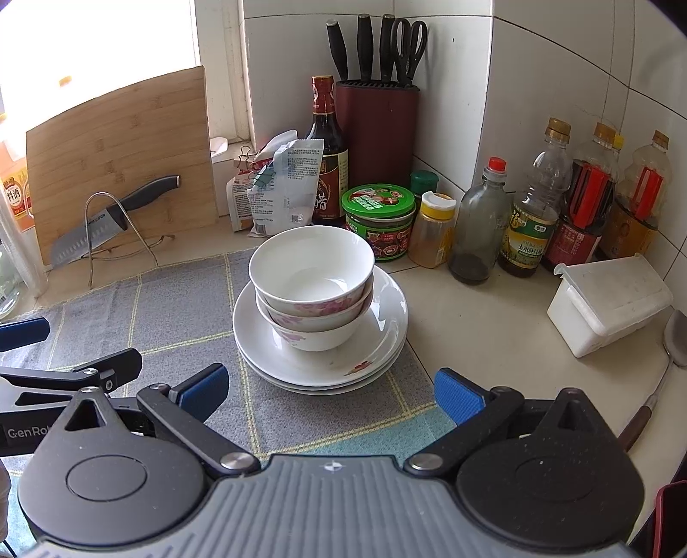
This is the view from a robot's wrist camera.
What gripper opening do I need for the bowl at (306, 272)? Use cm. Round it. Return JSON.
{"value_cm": 11}
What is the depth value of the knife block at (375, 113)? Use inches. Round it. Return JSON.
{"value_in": 16}
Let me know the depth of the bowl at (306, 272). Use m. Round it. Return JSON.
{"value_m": 0.31}
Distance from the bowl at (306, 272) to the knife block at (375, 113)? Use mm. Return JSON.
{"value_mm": 269}
